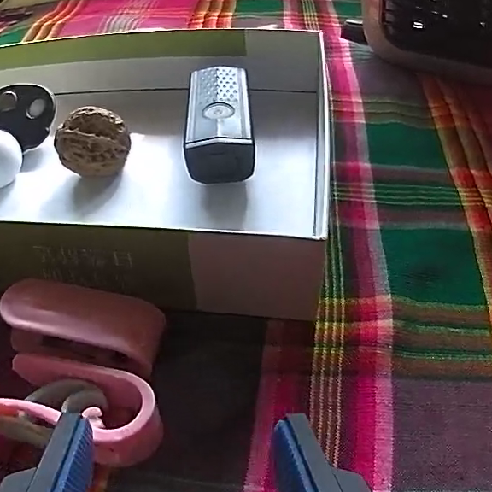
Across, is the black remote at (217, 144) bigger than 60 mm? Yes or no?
no
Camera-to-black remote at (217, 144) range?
About 190 mm.
